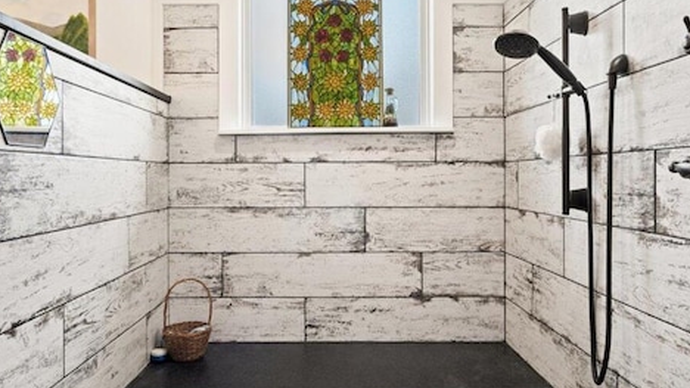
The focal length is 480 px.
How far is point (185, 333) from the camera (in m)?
1.919
